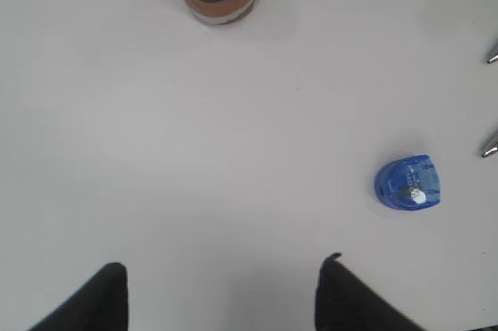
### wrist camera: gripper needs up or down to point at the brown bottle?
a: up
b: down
a

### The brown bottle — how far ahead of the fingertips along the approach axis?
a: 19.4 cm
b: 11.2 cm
a

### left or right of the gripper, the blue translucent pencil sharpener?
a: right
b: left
a

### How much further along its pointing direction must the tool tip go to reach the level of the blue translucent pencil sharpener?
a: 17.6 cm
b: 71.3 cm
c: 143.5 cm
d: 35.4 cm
a

